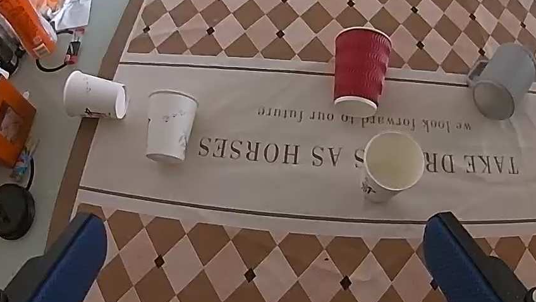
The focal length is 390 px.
To be horizontally centred in the photo, the red ribbed cup at column 359, row 68 would need to move left.
The grey cup at column 504, row 81 is the target; the vertical direction the orange box at column 4, row 128 needs to travel in the image is up.
To place the orange box at column 4, row 128 at the grey cup at column 504, row 81, the robot would have to move it horizontally to the right in the image.
Left/right direction to push the orange bottle at column 17, row 11 to the grey cup at column 504, row 81: right.
Along the image's vertical axis, the orange bottle at column 17, row 11 is displaced from the grey cup at column 504, row 81 in this direction: up.
The way the orange box at column 4, row 128 must go, vertically in the frame, to land at the red ribbed cup at column 359, row 68 is up.
